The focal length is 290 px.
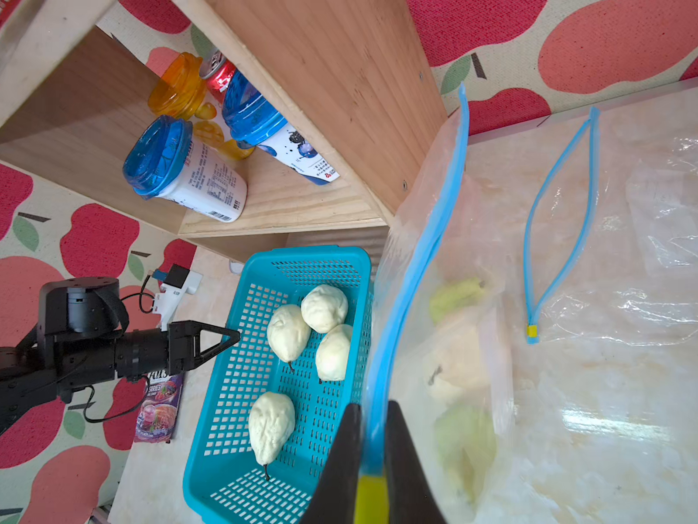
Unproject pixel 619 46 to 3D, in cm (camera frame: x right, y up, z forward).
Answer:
(35.0, 26.0, 34.7)

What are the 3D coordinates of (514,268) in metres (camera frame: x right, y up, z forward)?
(0.231, -0.008, 0.392)

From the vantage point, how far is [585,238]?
35.1 centimetres

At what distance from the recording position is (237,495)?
42.5 centimetres

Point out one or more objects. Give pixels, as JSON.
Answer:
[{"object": "blue zip strip", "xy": [419, 254]}]

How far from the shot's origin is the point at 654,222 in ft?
1.058

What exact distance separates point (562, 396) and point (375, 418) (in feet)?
1.138

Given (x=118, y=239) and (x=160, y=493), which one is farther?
(x=118, y=239)

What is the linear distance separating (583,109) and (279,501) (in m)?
0.682

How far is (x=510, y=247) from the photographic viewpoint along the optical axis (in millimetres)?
403

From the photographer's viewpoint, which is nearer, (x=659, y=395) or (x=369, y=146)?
(x=369, y=146)

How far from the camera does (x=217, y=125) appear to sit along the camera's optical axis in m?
0.396

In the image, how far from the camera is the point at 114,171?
1.370 ft

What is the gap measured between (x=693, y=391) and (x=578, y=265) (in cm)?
15.0

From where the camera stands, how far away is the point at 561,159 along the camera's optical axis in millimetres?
394

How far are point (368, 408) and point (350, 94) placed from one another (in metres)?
0.187

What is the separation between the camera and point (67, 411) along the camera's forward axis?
69.5 cm

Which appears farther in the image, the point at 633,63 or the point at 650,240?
the point at 633,63
